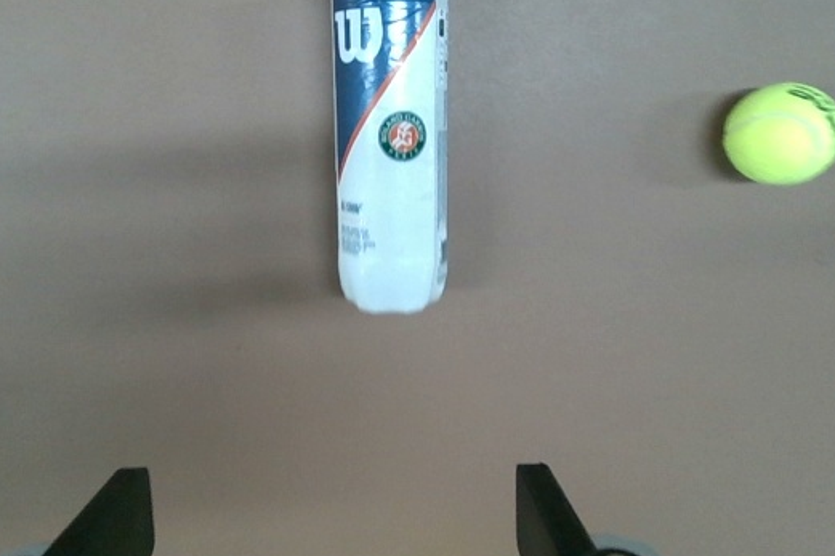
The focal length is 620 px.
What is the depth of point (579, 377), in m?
0.489
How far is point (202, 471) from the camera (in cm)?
51.3
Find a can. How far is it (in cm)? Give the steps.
Position in the image: (391, 26)
Opposite edges: (335, 141), (446, 141)
Size in pixels = 446 - 335 = 111 px
Real size ~ 6.9 cm
Distance = focal length * real size / size in pixels = 620 * 6.9 / 111 = 38.5 cm
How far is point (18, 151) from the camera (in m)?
0.446
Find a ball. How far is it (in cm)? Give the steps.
Position in the image: (786, 127)
Opposite edges: (784, 84), (784, 185)
Size in pixels = 185 - 84 = 101 px
Real size ~ 6.5 cm
Distance = focal length * real size / size in pixels = 620 * 6.5 / 101 = 39.9 cm
